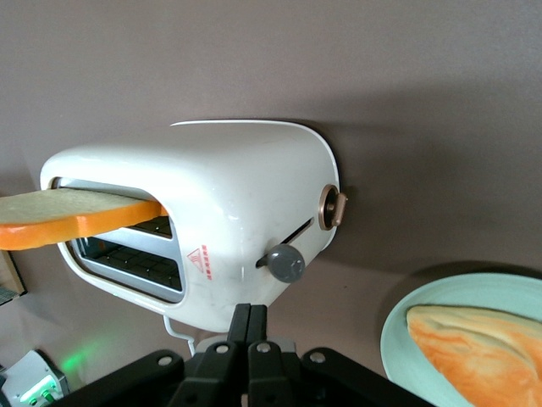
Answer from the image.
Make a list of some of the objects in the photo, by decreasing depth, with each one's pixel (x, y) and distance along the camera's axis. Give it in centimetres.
- white electronic device: [33, 381], 90.8 cm
- light green plate: [404, 363], 32.5 cm
- bread slice: [492, 358], 24.8 cm
- white toaster: [248, 204], 19.0 cm
- bread slice: [44, 217], 18.2 cm

